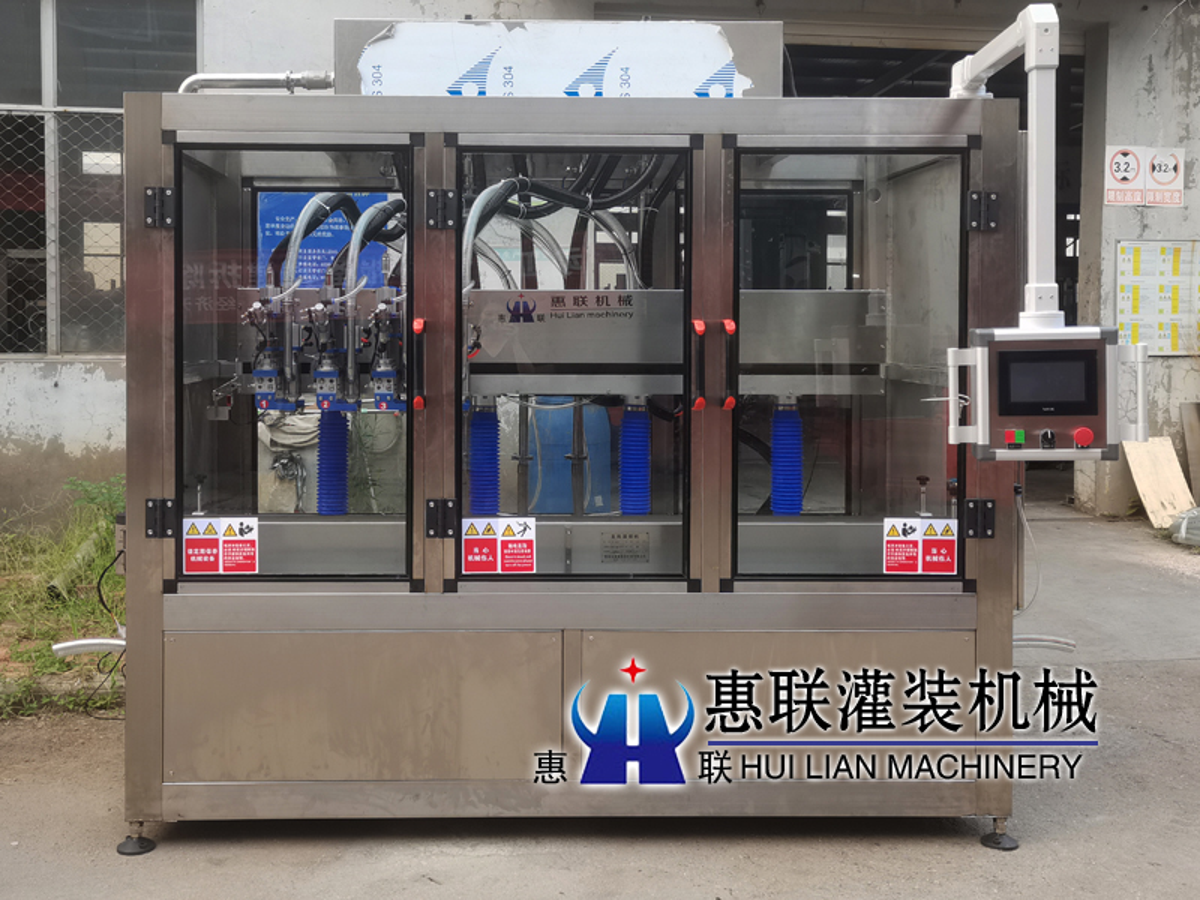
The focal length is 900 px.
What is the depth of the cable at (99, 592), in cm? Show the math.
Opposite edges: (117, 550), (119, 638)
Actual size ≈ 21.0 cm
Size in pixels = sqrt((119 - 117)^2 + (638 - 550)^2) = 88 px
Distance = focal length * actual size / size in pixels = 900 * 21.0 / 88 = 214.8 cm
